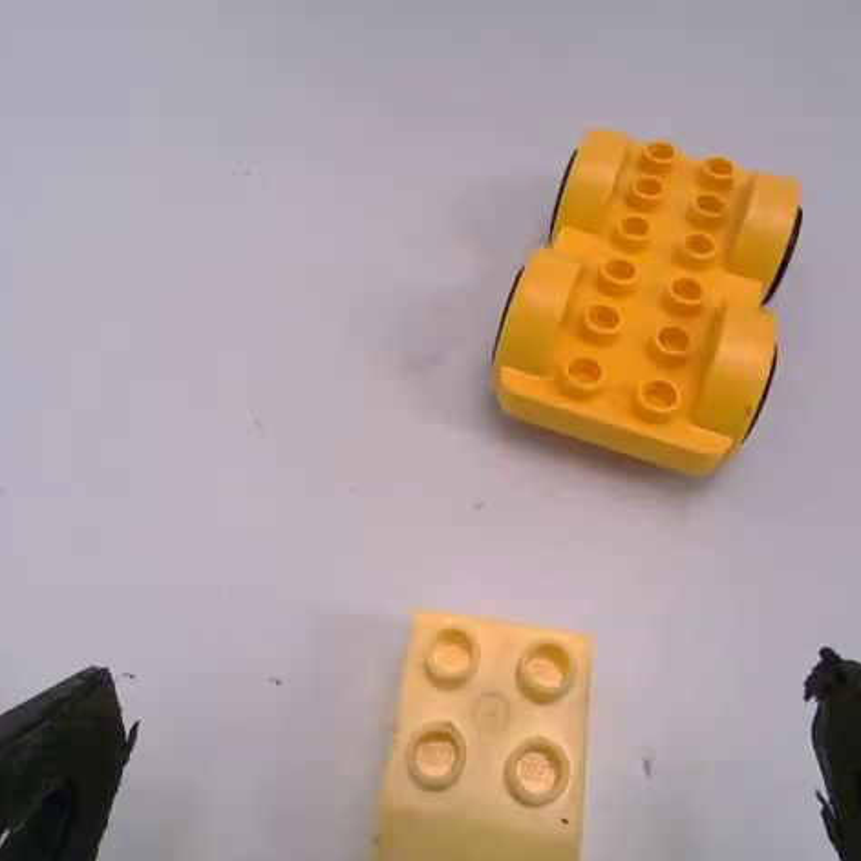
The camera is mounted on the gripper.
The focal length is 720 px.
**Gripper-to-block alignment offset, please. Give it in meters. Roughly is fine. Number only. Positive means right and down.**
[0.00, 0.02]

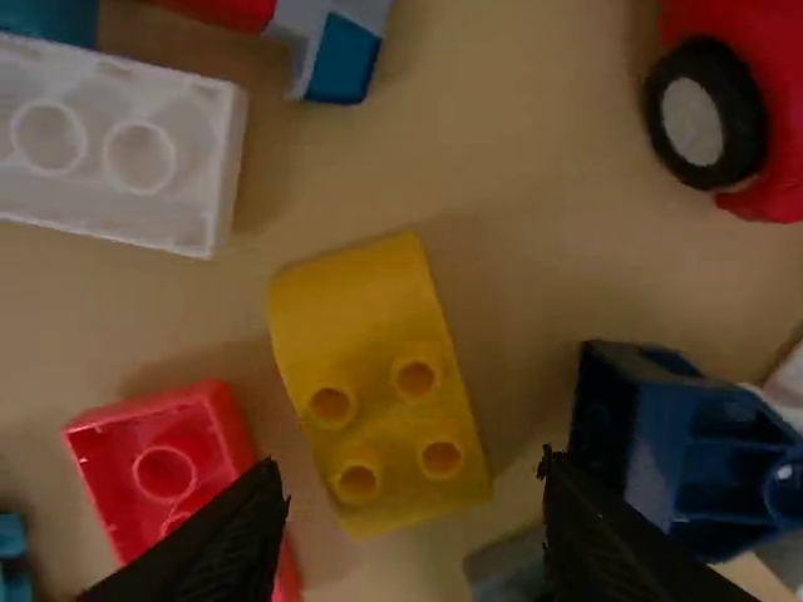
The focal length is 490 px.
**Gripper-to-yellow block at x=378, y=378 alignment offset, please. Give it in meters. Roughly is fine. Number only. Count right and down as positive.**
[-0.01, -0.02]

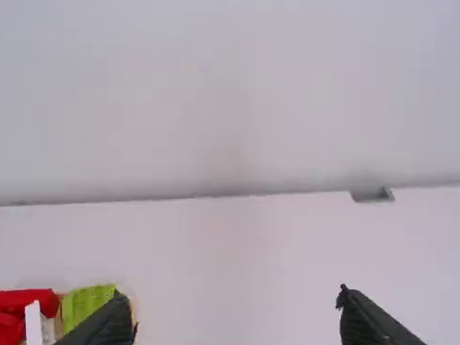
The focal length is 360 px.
**Gripper-to-white block at x=37, y=330 alignment offset, please. Give it in meters. Roughly is fine. Number only. Use signs: + is right and down.**
[-0.20, 0.22]

